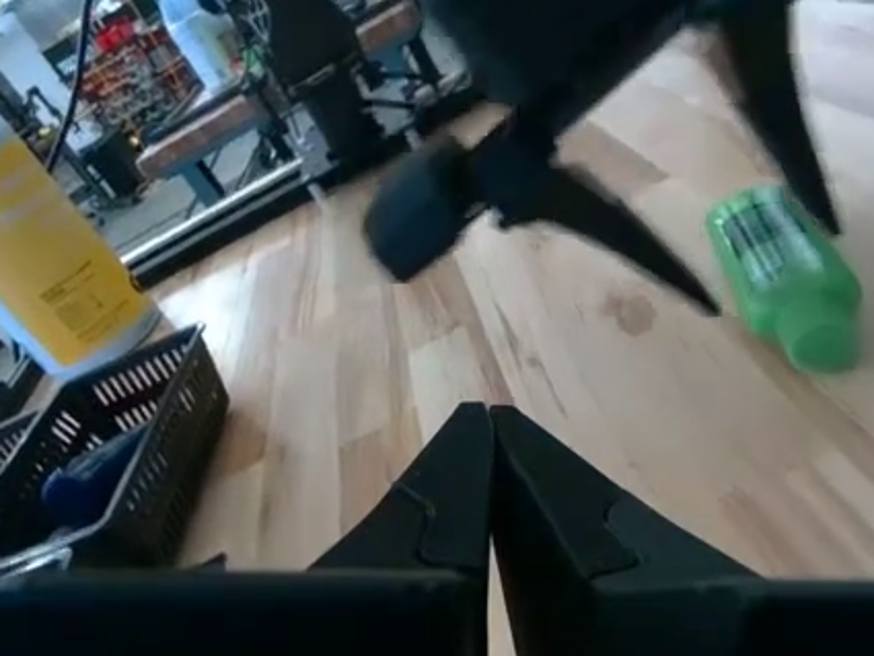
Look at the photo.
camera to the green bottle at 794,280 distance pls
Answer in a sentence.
The z-distance from the camera to the green bottle at 794,280 is 23.5 centimeters.

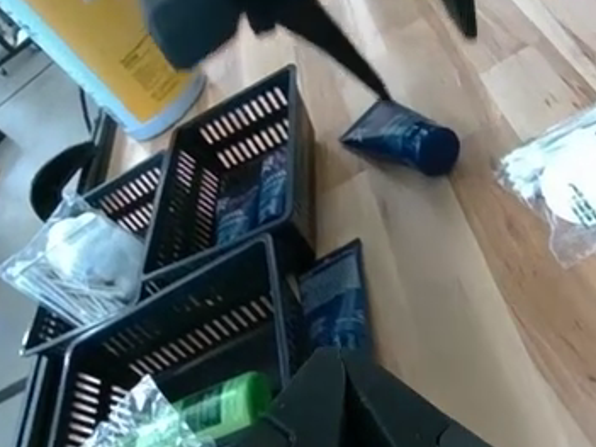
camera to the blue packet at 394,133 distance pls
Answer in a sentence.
The z-distance from the camera to the blue packet at 394,133 is 33.0 centimeters.

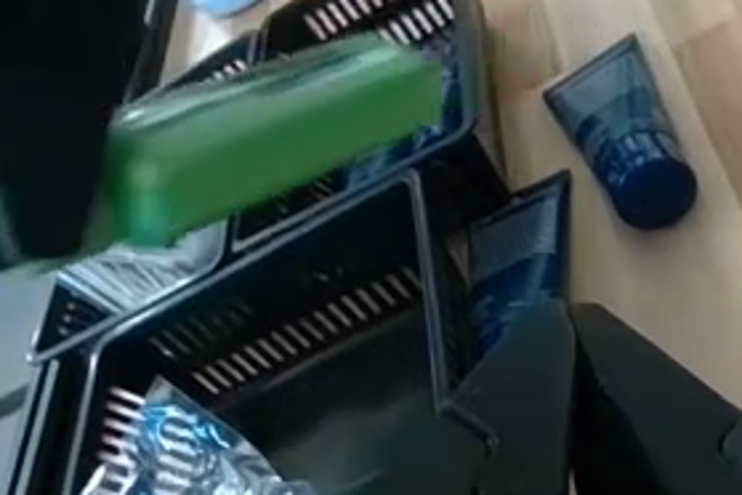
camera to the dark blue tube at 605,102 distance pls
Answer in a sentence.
The z-distance from the camera to the dark blue tube at 605,102 is 32.2 centimeters.

